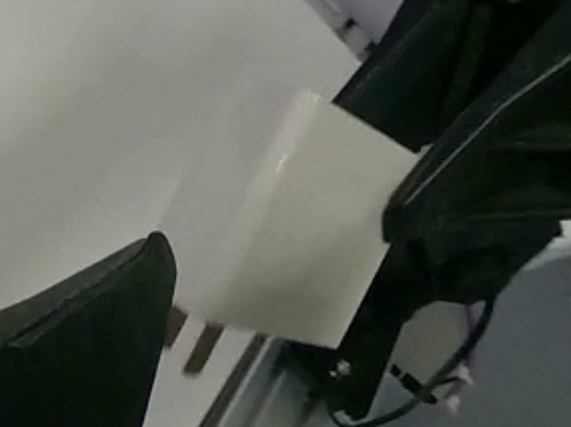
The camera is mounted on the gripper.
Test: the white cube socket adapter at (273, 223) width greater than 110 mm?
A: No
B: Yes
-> A
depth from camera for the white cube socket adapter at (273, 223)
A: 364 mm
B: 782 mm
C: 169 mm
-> C
